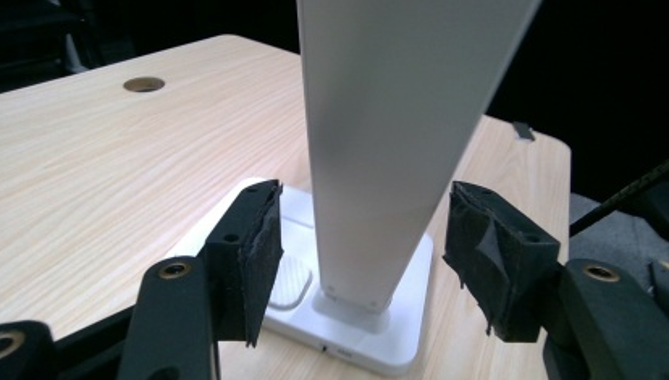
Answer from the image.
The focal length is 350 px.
Tell me the distance from the viewpoint to pixel (49, 143). Measure in centimetres. Roughly is fine.
Pixel (49, 143) sits about 34 cm away.
Could you estimate how far pixel (50, 282) is from the camera? Measure in centimetres. Roughly is fine.
It's roughly 23 cm from the lens.
Does the gap between the lens and pixel (231, 102) exceed 92 cm?
No.
How much distance separates the camera from pixel (401, 141)? Measure in centimetres. Roughly is fine.
About 10 cm from the camera.
Pick the farther one: pixel (475, 330) or pixel (126, 209).
Farther: pixel (126, 209)
Depth reading at pixel (10, 76)? Measure in centimetres. Roughly is fine.
157 cm.
